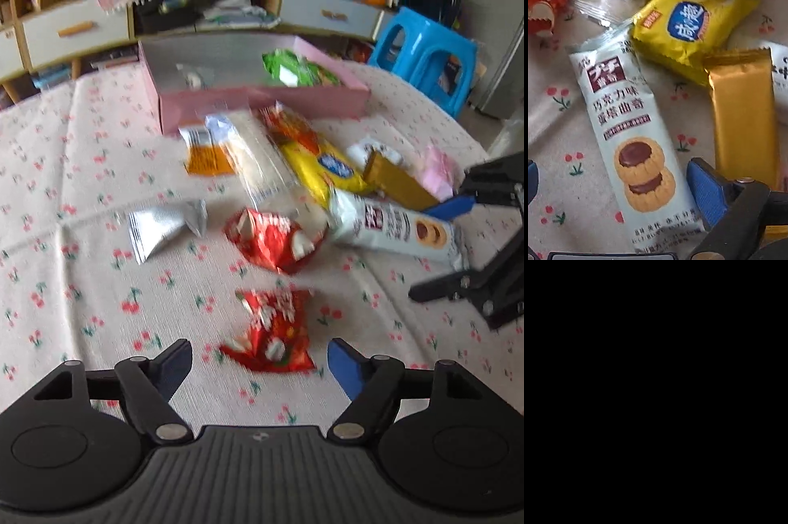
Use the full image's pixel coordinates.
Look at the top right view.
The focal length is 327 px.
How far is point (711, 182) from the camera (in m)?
0.107
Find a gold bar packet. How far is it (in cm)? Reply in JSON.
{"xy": [742, 113], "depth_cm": 16.3}
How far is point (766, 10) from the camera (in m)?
0.222
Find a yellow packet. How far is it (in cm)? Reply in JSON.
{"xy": [694, 34], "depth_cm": 18.4}
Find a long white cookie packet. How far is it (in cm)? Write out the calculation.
Location: (631, 130)
Edges: (600, 154), (667, 131)
Apparent span = sqrt((667 - 600)^2 + (154 - 131)^2) = 71 px
True span ≈ 3.4 cm
Distance = focal length * true span / apparent span = 327 * 3.4 / 71 = 15.7 cm
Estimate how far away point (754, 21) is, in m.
0.217
